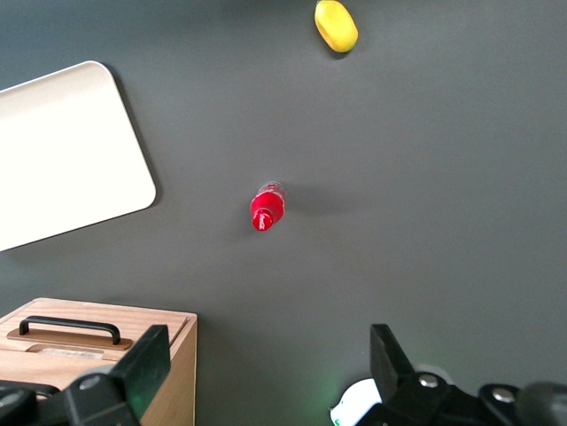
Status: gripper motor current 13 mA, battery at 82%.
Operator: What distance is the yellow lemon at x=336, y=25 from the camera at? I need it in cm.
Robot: Approximately 52.7 cm.
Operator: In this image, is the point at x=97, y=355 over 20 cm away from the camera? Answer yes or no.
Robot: Yes.
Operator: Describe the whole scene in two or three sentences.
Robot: A few objects are spread out on a plain grey surface, including a white tray on the left, a small red bottle near the middle and a yellow fruit-like item at the top. A light wooden box with a black handle sits at the lower left. Black robotic gripper parts reach in along the bottom edge.
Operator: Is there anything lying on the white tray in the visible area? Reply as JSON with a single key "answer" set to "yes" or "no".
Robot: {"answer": "no"}
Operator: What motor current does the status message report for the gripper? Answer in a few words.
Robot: 13 mA
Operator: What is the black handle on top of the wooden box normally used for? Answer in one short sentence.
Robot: It is used for gripping the part it is attached to so it can be pulled or lifted.
